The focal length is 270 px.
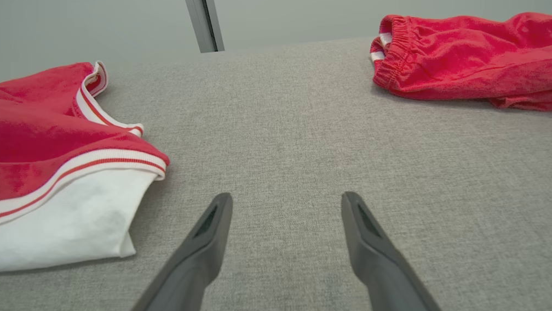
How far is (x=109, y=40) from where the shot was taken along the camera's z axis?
0.667 meters

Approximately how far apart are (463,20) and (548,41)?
0.079 m

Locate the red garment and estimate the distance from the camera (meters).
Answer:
(495, 61), 0.221 meters

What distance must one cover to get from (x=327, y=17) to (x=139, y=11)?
0.445 m

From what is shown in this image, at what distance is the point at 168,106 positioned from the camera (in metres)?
0.253

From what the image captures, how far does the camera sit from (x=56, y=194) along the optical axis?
0.152 m

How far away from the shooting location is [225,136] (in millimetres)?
212

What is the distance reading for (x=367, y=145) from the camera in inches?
7.60

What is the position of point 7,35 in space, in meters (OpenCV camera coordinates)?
(-0.678, -0.302, 0.650)

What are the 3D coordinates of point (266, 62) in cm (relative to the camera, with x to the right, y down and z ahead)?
(-1.1, -10.9, 31.5)

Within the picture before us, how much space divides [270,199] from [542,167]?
0.180 metres

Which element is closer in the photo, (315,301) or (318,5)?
(315,301)

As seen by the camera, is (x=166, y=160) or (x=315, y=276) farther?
(x=166, y=160)

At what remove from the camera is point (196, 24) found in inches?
25.43

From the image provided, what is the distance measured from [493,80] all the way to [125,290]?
28.3 centimetres

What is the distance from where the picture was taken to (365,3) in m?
0.624

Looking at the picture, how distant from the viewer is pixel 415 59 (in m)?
0.218

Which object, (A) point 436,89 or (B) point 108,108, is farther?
(B) point 108,108
